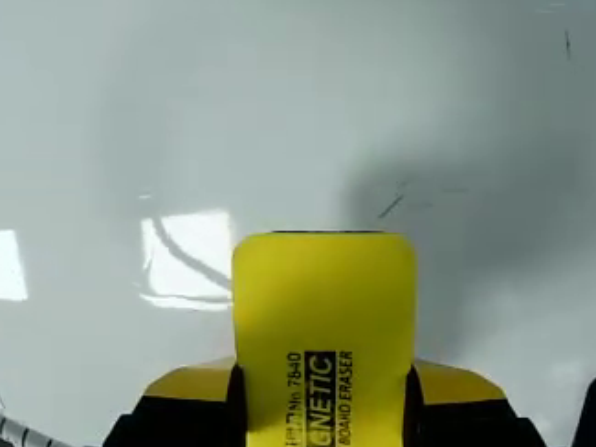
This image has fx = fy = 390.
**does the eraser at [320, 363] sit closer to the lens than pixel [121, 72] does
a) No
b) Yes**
b) Yes

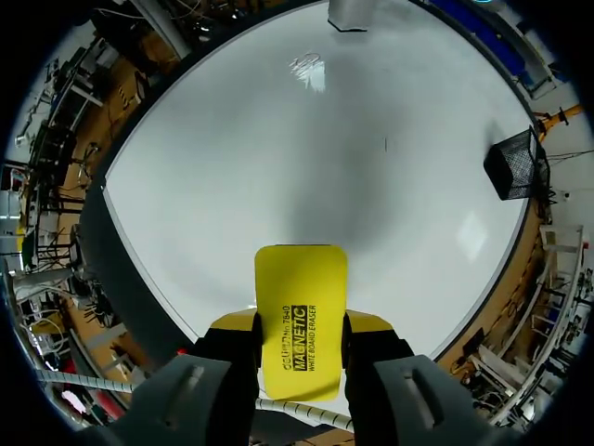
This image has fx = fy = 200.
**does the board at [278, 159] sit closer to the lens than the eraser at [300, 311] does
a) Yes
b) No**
b) No

